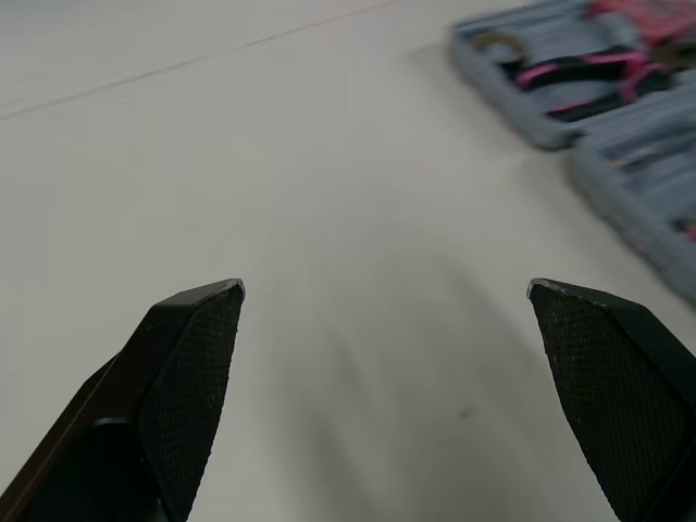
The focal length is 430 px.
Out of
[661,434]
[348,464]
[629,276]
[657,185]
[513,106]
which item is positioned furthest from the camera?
[513,106]

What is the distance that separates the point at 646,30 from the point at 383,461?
0.336m

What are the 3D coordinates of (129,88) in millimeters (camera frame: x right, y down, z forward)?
(-144, -111, 275)

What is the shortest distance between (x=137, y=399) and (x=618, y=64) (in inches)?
13.16

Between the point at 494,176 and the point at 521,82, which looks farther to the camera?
the point at 521,82

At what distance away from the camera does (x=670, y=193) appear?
0.222 m

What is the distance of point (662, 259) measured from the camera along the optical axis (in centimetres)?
19.7

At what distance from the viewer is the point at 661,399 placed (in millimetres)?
60

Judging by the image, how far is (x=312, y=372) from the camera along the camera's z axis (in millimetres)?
169

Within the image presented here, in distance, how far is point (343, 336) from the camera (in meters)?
0.180

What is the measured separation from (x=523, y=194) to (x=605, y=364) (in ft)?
0.562

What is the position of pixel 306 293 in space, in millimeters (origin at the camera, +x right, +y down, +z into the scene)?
(-20, 14, 189)

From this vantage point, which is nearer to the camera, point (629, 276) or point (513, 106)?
point (629, 276)

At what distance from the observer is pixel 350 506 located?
0.146 meters

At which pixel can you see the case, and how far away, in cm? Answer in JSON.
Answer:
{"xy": [587, 108], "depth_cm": 25.3}

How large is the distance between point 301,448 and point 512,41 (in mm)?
292

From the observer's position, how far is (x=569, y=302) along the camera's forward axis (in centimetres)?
8.6

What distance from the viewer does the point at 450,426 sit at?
158mm
